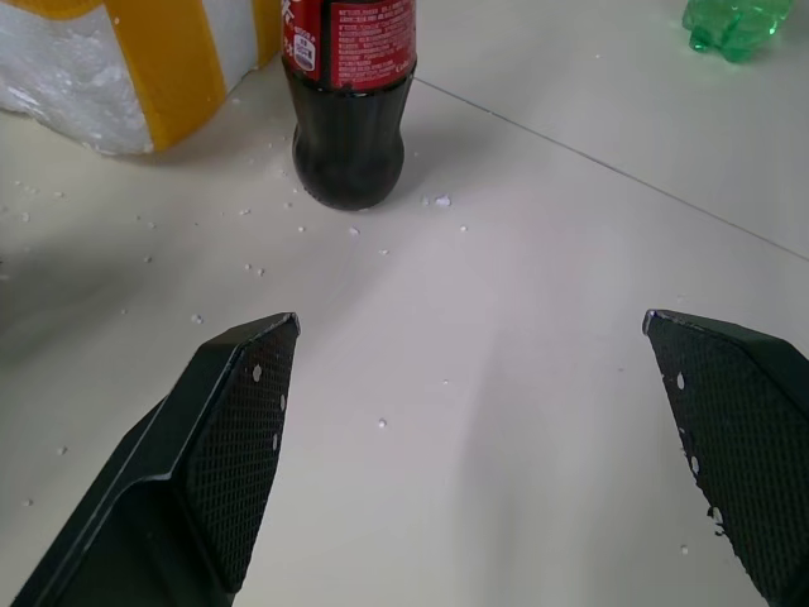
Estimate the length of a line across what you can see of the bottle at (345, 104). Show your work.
Actual size ≈ 5.0 cm
Edges: (293, 104), (405, 104)
Size in pixels = 405 - 293 = 112 px
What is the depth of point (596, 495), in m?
0.21
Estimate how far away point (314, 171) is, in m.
0.25
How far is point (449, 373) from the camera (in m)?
0.23
